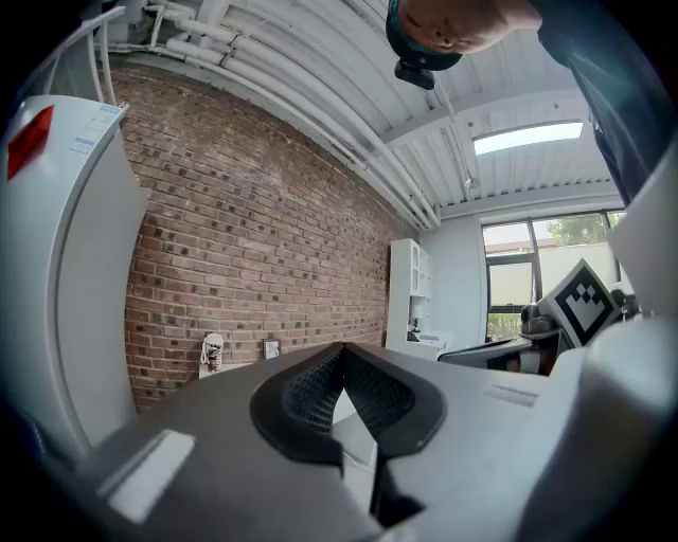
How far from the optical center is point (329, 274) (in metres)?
1.240

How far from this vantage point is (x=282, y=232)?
97.7 cm

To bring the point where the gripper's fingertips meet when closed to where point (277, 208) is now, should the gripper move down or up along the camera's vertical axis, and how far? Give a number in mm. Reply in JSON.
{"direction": "up", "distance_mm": 442}

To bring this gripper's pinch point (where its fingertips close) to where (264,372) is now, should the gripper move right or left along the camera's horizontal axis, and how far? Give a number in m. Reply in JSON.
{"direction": "left", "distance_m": 0.047}

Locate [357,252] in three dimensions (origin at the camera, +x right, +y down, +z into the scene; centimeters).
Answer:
(16.0, -15.0, 149.3)

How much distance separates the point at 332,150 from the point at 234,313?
5.100 feet

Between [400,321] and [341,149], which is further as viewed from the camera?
[400,321]

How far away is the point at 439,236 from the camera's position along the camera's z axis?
8.308 ft

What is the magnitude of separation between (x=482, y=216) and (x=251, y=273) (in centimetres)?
314.6

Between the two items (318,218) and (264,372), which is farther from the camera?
(318,218)

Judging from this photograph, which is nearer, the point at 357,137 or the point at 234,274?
the point at 234,274

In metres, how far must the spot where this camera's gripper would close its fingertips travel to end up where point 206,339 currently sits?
0.821

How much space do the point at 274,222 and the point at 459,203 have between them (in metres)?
2.831

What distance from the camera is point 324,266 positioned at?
3.961 ft

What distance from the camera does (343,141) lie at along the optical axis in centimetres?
124.4

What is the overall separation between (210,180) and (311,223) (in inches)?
27.89

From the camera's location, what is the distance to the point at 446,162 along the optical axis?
1535mm

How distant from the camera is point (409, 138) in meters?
1.171

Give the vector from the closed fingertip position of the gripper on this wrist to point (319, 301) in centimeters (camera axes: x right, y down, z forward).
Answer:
(-16.3, 18.9, 104.5)

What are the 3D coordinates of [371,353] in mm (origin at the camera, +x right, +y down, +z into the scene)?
(19, 53, 91)

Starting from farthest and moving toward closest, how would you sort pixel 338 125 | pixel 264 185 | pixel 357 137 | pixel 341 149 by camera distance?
pixel 357 137 > pixel 341 149 > pixel 338 125 > pixel 264 185

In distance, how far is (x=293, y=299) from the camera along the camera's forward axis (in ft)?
3.321

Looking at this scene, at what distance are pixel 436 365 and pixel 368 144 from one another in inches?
73.65

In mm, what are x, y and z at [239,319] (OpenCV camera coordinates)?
(-547, 278, 767)

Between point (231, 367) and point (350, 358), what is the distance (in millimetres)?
928

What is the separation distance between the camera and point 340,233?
134.9cm

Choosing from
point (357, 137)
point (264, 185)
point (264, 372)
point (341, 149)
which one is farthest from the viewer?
point (357, 137)
